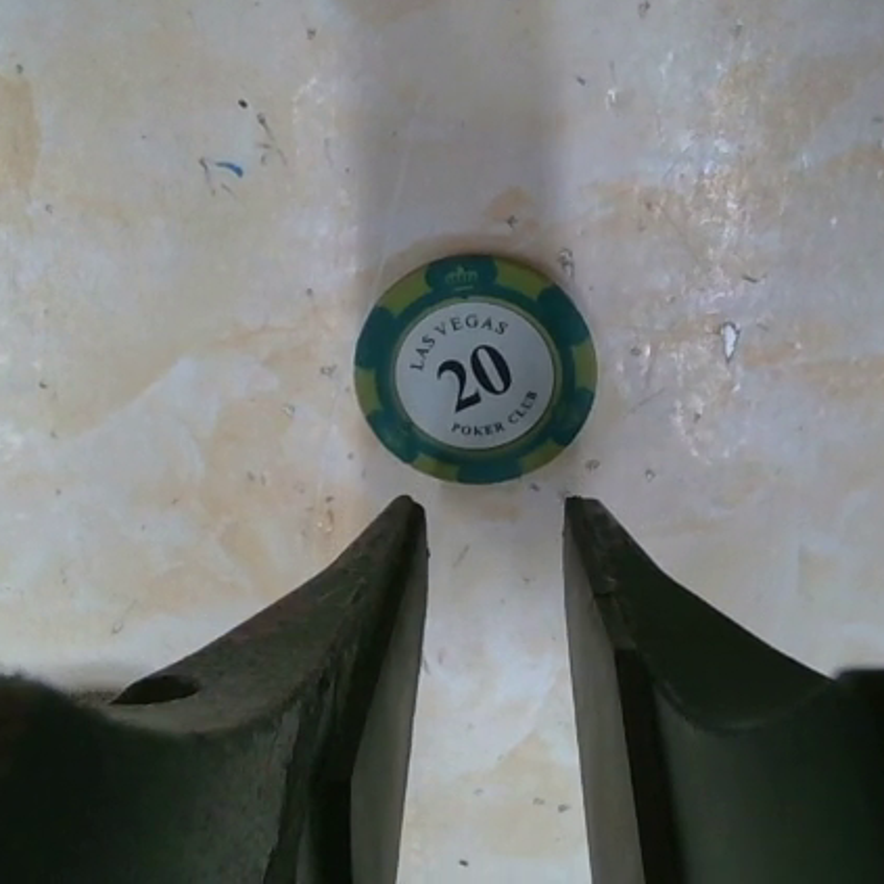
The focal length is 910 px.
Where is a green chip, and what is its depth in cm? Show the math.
Pixel: (475, 356)
Edge pixels: (356, 369), (596, 369)
Apparent size = 596 - 356 = 240 px
Physical size: about 4.0 cm
Distance from the camera = focal length * physical size / apparent size = 910 * 4.0 / 240 = 15.2 cm
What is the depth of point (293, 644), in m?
0.08
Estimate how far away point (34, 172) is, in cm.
13.6
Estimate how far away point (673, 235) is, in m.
0.14
